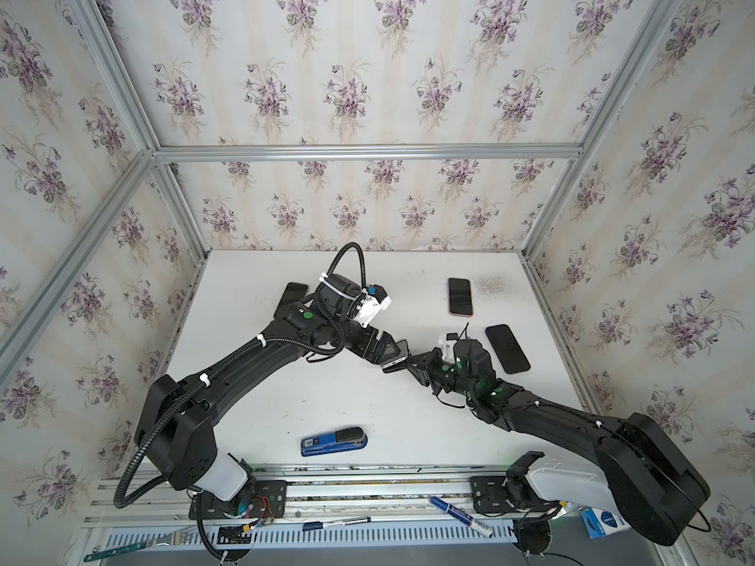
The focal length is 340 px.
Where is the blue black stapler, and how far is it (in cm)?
(345, 438), 78.1 cm
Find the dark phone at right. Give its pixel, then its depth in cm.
(458, 289), 113.7 cm
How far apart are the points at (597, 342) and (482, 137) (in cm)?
66.6
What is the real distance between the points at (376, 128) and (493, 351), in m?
0.72
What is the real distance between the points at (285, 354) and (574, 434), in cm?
43.9
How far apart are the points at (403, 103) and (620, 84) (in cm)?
52.7
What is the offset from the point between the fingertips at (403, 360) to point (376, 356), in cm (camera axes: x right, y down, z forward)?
-7.5, -4.4, -17.2
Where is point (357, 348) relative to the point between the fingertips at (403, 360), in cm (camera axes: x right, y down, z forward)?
-11.3, -5.7, -15.4
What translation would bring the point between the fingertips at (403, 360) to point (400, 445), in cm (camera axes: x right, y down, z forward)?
-0.9, 20.1, -1.8
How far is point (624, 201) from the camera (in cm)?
87.2
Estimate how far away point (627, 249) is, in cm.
87.0
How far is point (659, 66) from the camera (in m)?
0.78
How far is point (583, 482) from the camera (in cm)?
52.8
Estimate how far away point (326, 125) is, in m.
0.98
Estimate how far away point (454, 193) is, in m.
1.14
